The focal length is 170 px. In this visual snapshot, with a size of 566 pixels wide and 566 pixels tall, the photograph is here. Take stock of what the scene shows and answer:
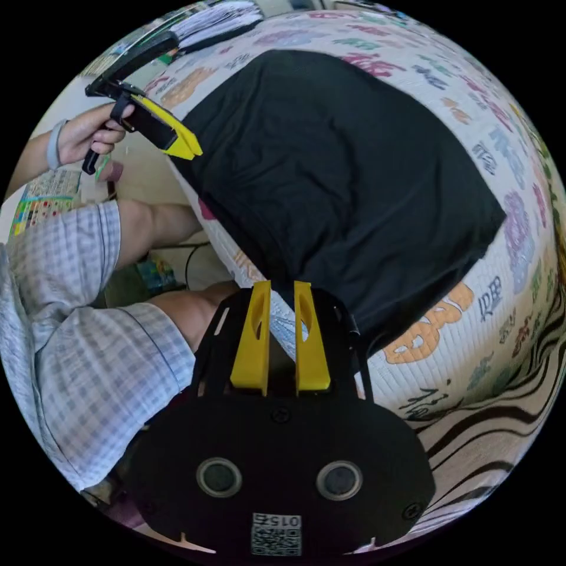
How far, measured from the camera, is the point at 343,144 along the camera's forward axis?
0.447 feet

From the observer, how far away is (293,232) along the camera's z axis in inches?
6.90

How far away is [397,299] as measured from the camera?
0.157 m

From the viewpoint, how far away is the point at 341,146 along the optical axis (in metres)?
0.138

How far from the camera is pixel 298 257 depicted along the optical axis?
0.180 metres

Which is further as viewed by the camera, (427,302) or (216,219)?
(216,219)

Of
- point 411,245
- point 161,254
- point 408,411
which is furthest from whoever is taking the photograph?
point 161,254

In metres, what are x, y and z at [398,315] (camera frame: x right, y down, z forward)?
(0.133, 0.033, 0.160)

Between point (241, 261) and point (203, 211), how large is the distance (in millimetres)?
98

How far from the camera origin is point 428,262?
13.8 cm

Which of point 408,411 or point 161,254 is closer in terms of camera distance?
point 408,411

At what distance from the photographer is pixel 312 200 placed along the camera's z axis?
16.3 cm

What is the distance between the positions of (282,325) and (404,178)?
22.5cm

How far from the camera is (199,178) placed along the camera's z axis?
0.189 meters

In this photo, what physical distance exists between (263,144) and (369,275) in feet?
0.653

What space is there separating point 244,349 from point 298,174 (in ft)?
0.586

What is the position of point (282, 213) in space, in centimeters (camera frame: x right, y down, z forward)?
(0.0, -8.0, 17.4)

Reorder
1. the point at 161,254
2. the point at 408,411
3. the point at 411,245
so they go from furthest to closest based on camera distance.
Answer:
1. the point at 161,254
2. the point at 408,411
3. the point at 411,245

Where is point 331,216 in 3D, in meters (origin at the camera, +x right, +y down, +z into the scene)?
(0.052, -0.074, 0.161)

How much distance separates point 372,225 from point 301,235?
0.253 feet

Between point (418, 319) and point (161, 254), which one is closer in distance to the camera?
point (418, 319)

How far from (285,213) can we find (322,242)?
52 mm

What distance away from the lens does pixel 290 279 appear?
18.7 cm
